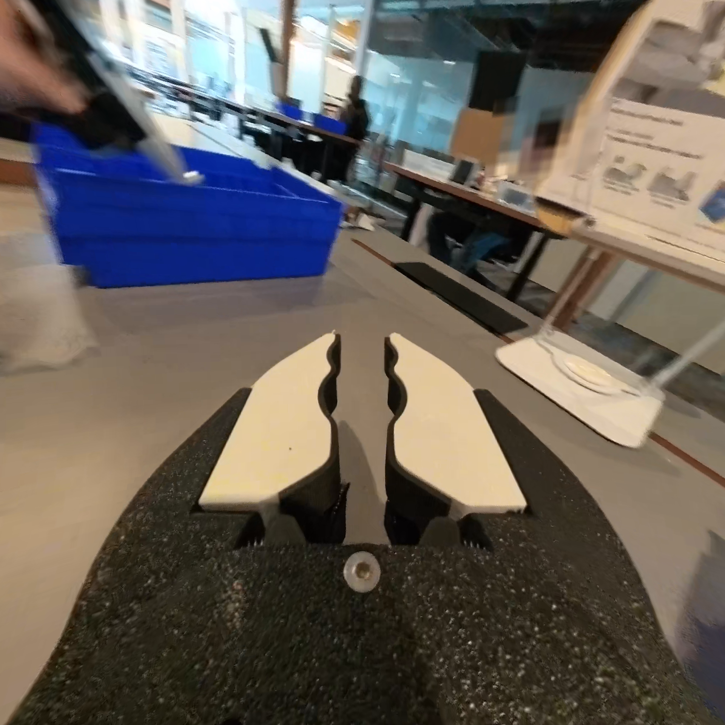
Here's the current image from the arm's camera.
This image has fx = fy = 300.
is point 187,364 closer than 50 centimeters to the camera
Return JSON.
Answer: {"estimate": true}
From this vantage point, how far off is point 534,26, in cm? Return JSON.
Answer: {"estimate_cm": 327.5}
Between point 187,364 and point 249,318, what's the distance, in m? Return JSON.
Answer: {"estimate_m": 0.089}
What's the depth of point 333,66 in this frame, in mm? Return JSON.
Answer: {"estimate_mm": 4958}
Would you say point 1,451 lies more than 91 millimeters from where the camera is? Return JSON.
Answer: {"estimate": true}
